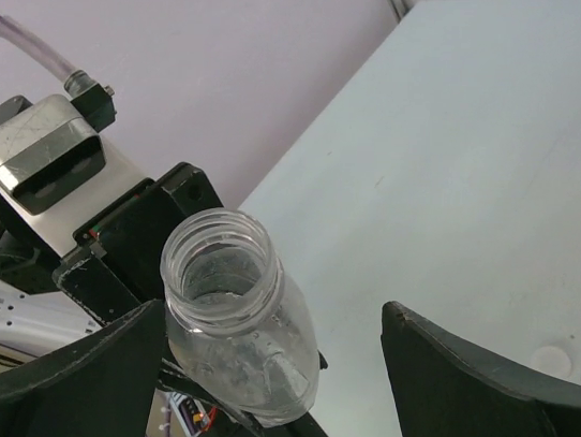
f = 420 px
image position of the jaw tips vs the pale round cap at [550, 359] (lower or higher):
higher
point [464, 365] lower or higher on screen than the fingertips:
lower
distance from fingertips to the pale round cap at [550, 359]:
15 inches
